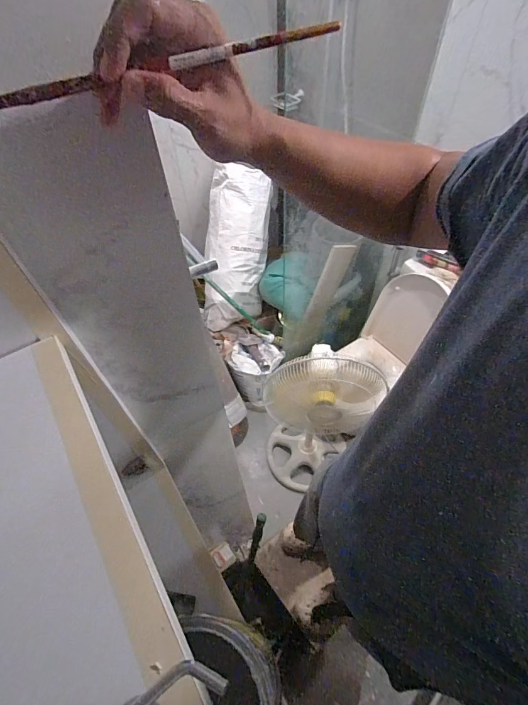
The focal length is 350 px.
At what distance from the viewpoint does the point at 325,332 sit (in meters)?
1.981

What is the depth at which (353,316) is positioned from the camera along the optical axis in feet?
6.498

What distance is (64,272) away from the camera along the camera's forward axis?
14.61 inches

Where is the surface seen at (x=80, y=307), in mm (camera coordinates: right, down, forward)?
(-213, -47, 406)

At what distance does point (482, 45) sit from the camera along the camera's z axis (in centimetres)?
110.7

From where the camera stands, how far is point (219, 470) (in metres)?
1.689

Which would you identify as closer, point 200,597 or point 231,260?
point 200,597

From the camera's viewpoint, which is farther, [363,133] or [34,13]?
[363,133]

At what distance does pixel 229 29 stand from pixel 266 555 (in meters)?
2.311

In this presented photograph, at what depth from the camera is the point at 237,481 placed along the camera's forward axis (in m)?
1.676

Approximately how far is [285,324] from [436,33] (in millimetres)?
1226

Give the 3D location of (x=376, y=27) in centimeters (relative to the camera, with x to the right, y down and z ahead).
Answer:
(40.2, -114.7, 137.0)

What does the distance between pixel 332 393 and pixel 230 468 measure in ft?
2.525

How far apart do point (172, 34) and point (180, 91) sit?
0.098 feet

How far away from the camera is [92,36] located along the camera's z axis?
27.8cm

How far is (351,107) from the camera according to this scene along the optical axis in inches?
61.06

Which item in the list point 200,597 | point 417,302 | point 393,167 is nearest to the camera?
point 393,167

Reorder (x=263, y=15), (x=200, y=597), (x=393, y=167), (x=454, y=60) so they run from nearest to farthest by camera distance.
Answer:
(x=393, y=167), (x=200, y=597), (x=454, y=60), (x=263, y=15)

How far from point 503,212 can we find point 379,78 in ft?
5.139

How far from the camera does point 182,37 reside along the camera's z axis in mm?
245

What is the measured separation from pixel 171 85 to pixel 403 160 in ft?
0.804

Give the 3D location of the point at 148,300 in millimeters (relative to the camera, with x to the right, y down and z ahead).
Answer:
(-151, -62, 461)
